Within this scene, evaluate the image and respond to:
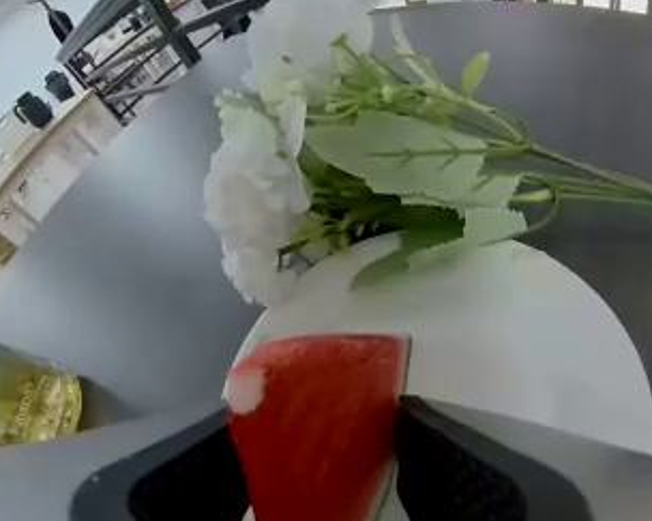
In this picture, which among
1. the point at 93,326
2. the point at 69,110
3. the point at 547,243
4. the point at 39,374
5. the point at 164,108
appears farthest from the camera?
the point at 69,110

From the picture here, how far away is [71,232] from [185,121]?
203 mm

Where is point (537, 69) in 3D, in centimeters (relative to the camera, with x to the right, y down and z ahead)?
(16.1, -14.4, 20.2)

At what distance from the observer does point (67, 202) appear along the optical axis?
40.6 cm

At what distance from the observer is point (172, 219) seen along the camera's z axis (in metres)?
0.264

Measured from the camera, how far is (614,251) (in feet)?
0.387

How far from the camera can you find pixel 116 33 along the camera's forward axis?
441.6 centimetres

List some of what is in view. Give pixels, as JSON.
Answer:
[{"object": "watermelon", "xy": [316, 477]}, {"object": "white plate", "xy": [550, 331]}]

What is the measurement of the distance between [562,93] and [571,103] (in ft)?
0.045

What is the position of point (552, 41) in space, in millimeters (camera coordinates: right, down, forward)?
(195, -187, 216)

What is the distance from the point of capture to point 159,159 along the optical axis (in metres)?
0.347

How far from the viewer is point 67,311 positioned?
0.253m

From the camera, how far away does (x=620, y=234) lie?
4.74 inches

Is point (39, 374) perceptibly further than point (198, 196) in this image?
No

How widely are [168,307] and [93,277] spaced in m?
0.126

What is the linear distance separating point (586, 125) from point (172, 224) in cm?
31.1

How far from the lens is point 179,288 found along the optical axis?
0.214 m

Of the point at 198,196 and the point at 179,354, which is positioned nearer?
the point at 179,354
